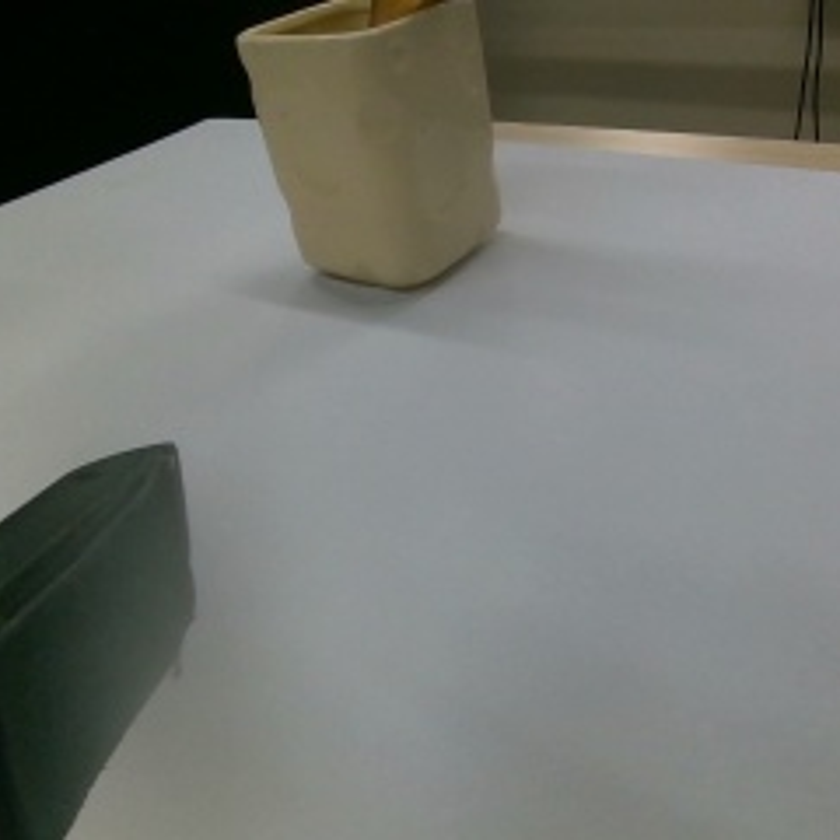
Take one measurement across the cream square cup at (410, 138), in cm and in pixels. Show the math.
Real span ≈ 9.6 cm
Edge pixels: (272, 158), (491, 127)
Apparent span = √((491 - 272)² + (158 - 127)²) = 221 px
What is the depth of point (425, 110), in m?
0.305
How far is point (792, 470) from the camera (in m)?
0.219
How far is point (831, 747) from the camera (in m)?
0.154
